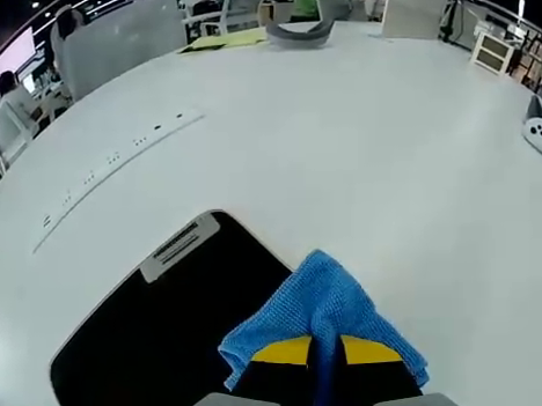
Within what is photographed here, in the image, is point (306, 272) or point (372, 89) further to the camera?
point (372, 89)

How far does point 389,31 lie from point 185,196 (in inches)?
38.23

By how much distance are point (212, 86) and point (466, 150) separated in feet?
1.297

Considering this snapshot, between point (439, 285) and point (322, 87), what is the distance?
0.317 meters

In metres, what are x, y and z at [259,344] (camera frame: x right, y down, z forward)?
(-0.008, 0.070, 0.109)

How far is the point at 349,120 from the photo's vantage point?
0.894 feet

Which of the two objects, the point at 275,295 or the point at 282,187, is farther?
the point at 282,187

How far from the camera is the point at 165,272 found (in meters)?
0.160

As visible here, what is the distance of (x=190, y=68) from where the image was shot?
0.476 meters

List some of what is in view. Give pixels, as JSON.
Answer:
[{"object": "dark mirror", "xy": [155, 345]}]

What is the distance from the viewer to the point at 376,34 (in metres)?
0.755

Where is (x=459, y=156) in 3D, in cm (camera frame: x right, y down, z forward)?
(22.1, -6.4, 22.8)

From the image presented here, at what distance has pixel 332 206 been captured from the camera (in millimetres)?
190

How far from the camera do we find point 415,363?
8.5 centimetres

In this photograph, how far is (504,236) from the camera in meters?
0.152

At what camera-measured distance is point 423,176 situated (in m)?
0.207

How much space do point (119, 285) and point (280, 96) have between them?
0.295 m

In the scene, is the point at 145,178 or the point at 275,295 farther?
the point at 145,178
